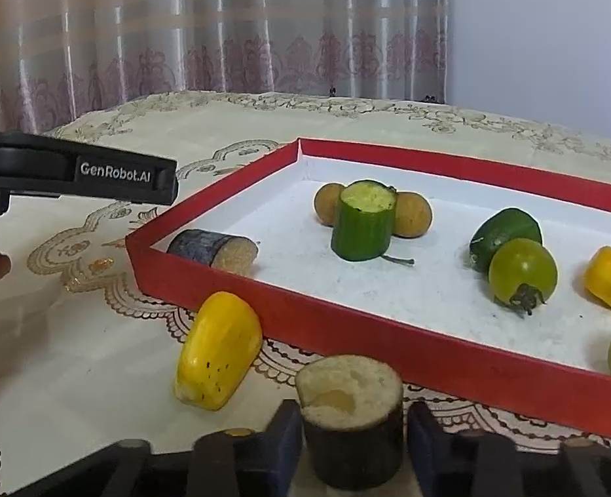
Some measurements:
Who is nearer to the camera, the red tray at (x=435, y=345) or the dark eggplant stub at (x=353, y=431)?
Pretty sure it's the dark eggplant stub.

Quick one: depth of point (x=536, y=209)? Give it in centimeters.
The depth is 30.4 centimeters.

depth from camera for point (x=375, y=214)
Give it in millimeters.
I'd estimate 255 millimeters.

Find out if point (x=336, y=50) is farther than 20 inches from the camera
yes

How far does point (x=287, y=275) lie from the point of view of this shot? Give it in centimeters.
26.6 centimeters, roughly.

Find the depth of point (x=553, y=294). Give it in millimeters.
Approximately 233 millimeters.

